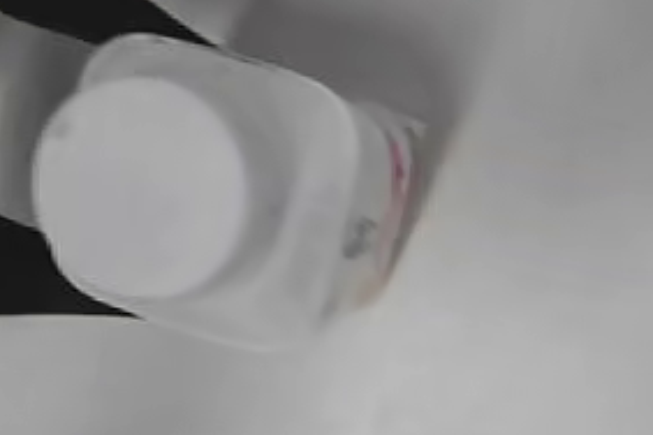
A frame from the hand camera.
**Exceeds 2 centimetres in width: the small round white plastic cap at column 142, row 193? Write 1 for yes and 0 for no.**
1

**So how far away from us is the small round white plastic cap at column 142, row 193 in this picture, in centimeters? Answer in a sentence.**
The small round white plastic cap at column 142, row 193 sits 19.2 centimetres from the camera.

